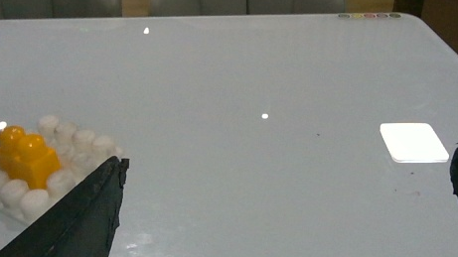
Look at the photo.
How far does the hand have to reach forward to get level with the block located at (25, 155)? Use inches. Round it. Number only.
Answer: 9
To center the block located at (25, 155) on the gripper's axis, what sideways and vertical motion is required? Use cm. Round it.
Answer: left 23, then down 21
